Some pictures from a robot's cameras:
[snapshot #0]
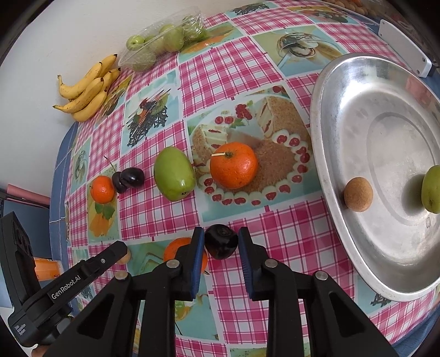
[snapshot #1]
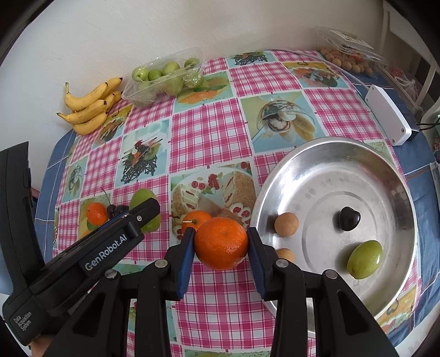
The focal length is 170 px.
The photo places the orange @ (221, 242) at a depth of 4 in.
